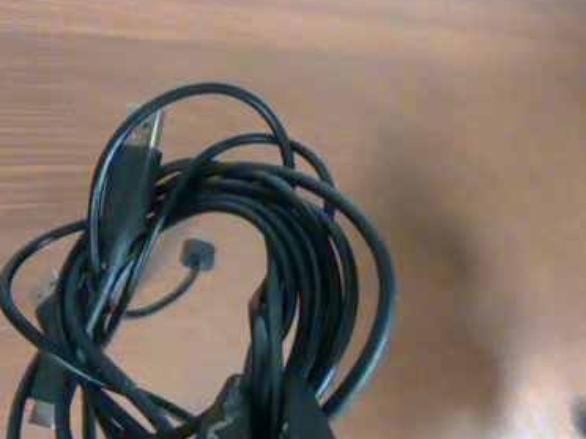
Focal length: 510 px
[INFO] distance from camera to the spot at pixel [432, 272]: 0.38 meters
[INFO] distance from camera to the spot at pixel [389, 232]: 0.37 meters
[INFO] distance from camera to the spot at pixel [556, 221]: 0.47 meters
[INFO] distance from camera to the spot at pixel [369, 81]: 0.40 meters
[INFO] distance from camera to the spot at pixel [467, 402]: 0.36 meters
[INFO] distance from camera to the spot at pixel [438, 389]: 0.35 meters
